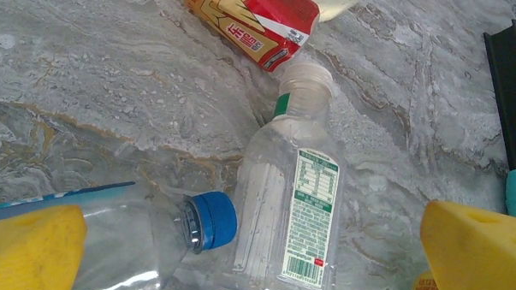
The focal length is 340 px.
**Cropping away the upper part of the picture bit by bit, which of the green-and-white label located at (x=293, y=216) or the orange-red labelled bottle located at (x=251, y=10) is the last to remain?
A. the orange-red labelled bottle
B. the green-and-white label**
B

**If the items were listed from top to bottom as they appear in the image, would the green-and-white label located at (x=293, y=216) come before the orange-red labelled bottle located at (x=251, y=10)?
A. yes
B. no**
B

